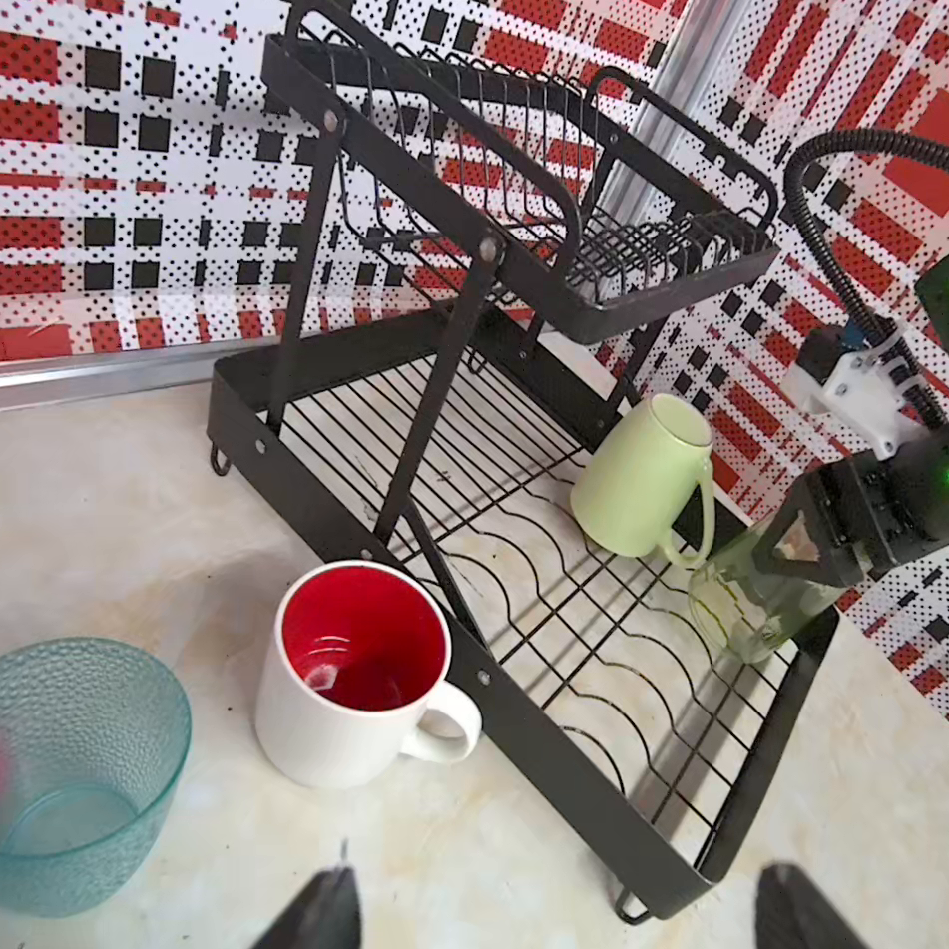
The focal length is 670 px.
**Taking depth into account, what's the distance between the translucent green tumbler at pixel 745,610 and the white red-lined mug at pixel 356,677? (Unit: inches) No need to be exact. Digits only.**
11

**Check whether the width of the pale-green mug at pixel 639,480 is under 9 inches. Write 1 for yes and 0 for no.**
1

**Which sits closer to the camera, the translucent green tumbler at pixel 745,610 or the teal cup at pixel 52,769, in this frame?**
teal cup

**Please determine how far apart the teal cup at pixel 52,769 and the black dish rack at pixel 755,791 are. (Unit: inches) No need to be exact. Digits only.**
14

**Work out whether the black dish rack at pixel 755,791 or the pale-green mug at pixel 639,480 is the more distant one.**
pale-green mug

